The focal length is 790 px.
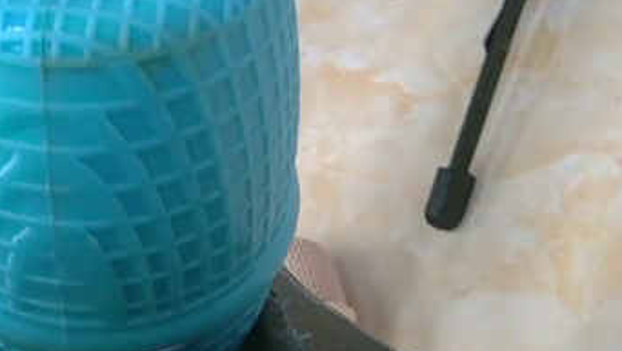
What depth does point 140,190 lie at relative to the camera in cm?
6.4

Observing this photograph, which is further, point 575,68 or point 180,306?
point 575,68

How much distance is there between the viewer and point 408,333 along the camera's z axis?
29.6cm

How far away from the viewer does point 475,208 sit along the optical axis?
0.30m

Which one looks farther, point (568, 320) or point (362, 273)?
point (362, 273)

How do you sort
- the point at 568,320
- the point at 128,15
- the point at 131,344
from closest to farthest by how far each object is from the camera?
the point at 128,15 < the point at 131,344 < the point at 568,320

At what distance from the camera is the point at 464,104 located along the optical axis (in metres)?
0.32

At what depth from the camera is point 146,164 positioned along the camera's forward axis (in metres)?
0.06

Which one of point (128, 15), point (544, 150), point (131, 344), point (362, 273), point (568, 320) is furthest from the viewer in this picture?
point (362, 273)

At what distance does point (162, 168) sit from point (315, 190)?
0.908 ft

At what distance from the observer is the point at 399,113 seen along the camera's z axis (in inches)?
12.96

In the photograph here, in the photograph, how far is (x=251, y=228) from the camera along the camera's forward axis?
0.08m

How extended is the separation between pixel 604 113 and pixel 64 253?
248 millimetres

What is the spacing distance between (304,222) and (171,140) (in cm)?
27.6

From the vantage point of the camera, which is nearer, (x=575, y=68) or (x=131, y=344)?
(x=131, y=344)

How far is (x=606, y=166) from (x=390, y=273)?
0.269 feet

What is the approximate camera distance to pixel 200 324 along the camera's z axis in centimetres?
8.0

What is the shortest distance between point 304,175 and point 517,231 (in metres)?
0.09

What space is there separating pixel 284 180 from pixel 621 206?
21.6cm

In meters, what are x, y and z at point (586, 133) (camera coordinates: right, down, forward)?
(0.089, -0.014, 0.285)

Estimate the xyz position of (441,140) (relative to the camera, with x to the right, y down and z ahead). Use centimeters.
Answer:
(4.7, -1.3, 31.5)

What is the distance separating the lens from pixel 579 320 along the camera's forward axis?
0.877 feet

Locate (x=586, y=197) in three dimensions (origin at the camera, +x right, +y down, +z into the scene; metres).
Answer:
(0.086, 0.006, 0.278)
